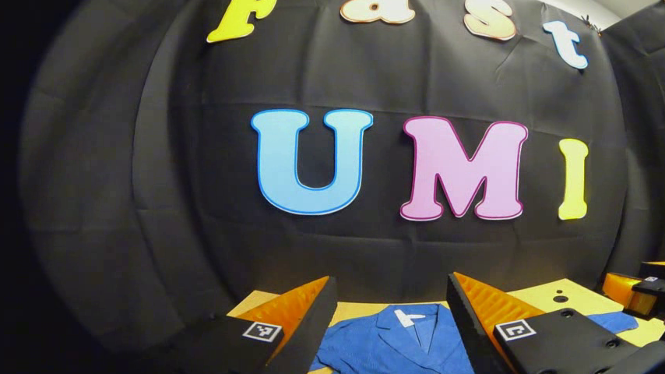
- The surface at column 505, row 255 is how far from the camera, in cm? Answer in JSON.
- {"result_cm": 60.2}
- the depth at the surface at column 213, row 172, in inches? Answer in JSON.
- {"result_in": 27.8}
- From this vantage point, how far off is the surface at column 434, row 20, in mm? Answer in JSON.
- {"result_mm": 582}
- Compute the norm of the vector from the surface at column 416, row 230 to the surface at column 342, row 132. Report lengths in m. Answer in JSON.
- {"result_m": 0.367}
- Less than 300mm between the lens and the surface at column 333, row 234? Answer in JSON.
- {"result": false}
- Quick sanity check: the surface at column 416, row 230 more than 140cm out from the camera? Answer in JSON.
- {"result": false}
